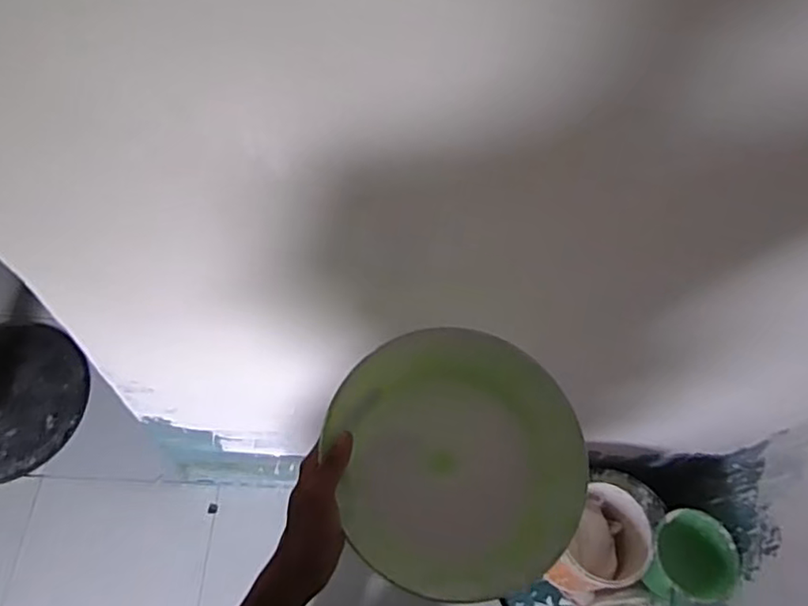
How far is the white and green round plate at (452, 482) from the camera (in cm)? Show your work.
Opposite edges: (452, 328), (452, 602)
Real span: about 22.9 cm
Span in pixels = 602 - 328 = 274 px
Focal length: about 630 px
Distance from the camera = focal length * real span / span in pixels = 630 * 22.9 / 274 = 52.7 cm
